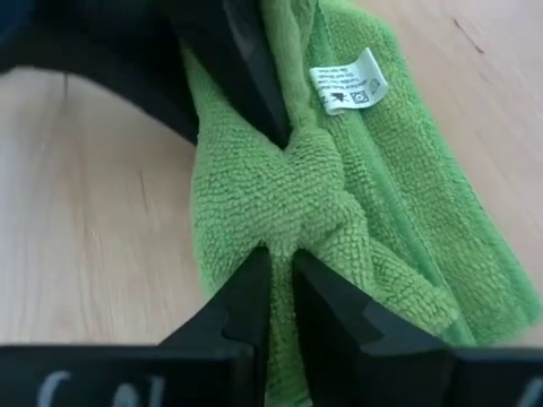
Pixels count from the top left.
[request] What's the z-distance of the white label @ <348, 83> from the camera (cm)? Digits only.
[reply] 13.0
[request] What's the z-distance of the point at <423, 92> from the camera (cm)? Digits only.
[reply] 12.6
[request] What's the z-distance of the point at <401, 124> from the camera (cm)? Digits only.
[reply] 12.4
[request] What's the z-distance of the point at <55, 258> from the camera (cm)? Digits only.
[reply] 11.6
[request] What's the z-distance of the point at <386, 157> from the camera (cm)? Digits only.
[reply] 12.2
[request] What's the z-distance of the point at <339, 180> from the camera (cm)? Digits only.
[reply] 10.7
